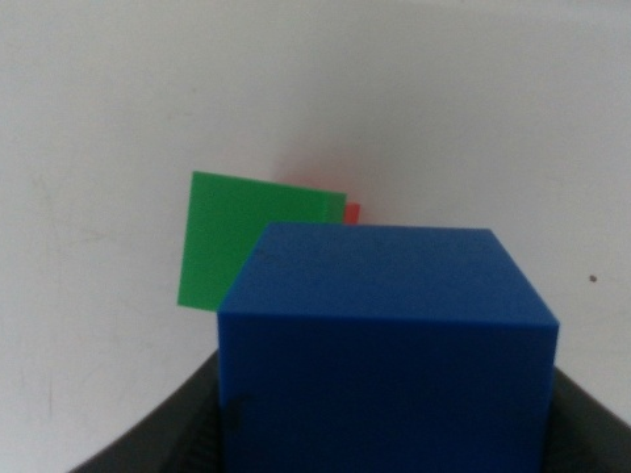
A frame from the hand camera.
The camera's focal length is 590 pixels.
1. From this vantage point, how far off is point <51, 154> (cm)?
Approximately 32.5 centimeters.
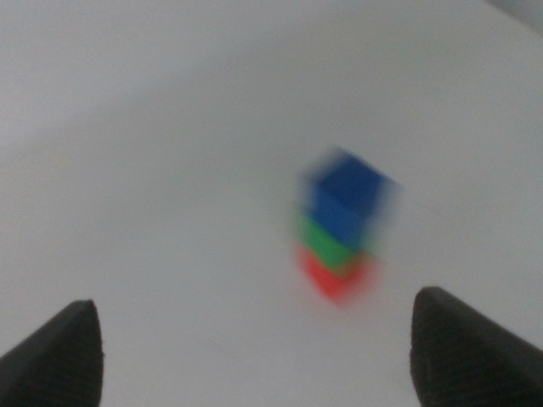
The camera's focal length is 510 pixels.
2. From this vantage point, how far off is point <511, 192> (cm)?
Approximately 60.4 centimeters.
